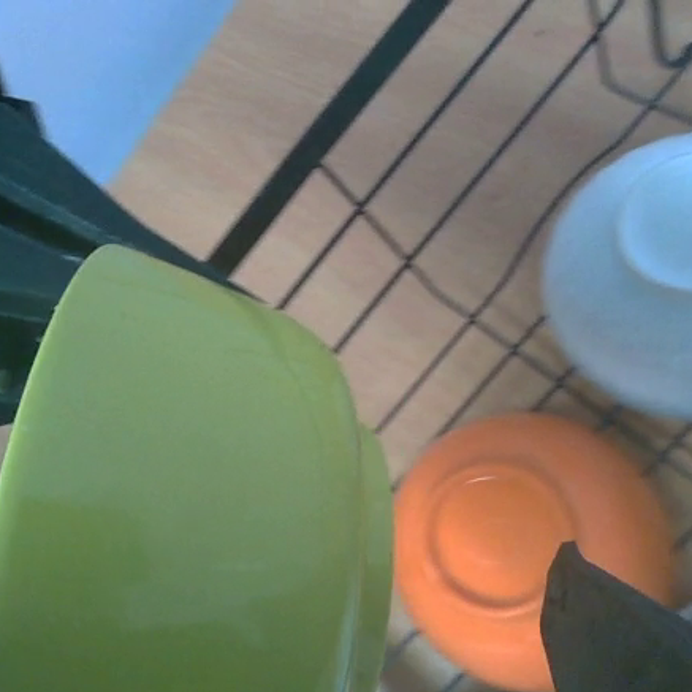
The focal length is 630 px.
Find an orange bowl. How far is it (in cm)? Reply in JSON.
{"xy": [512, 486], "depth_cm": 22.7}
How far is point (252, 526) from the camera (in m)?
0.079
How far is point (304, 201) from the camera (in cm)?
42.1
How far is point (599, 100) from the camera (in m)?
0.337
